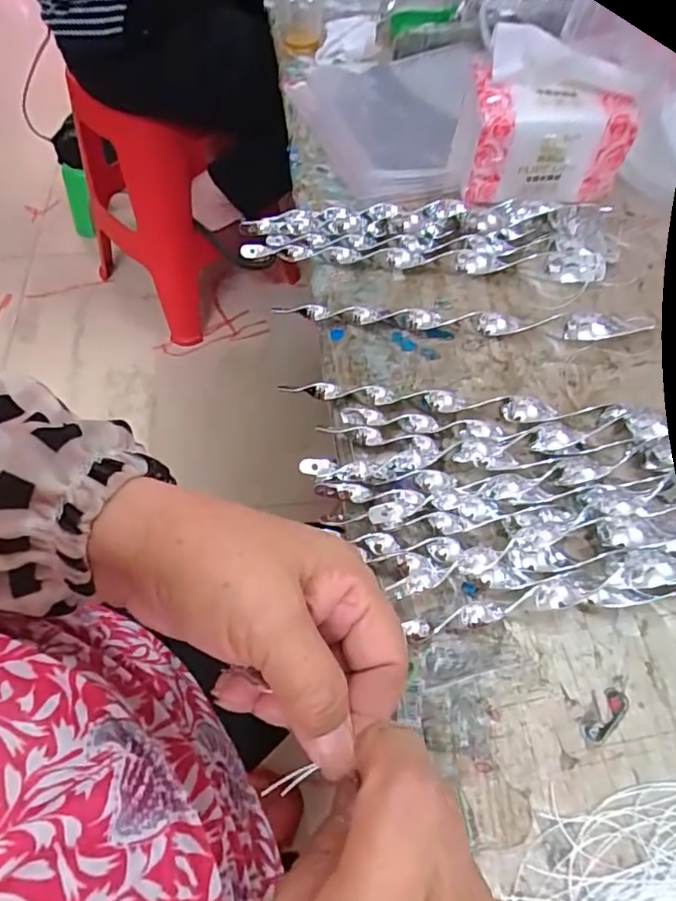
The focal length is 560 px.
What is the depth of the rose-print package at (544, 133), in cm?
51.2
